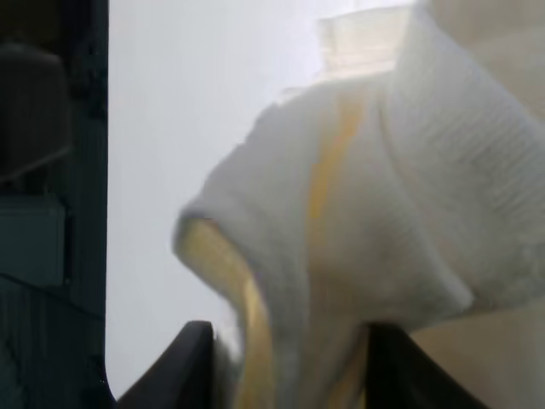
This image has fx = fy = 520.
Operator: What distance is pixel (410,371) from the camera at (centimeters)?
Robot: 9.2 cm
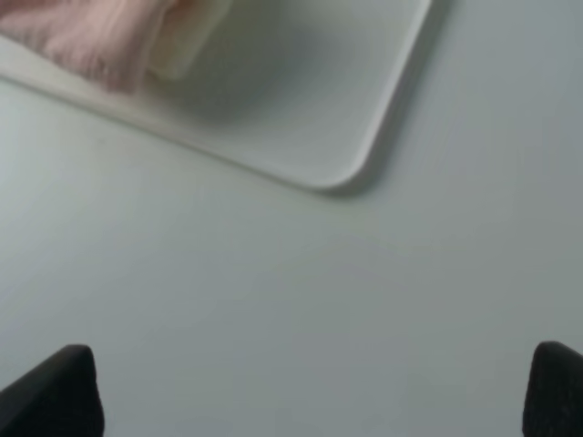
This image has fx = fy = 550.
Operator: What distance is pixel (508,94) from the camera at (centimeters)?
Robot: 38.6 cm
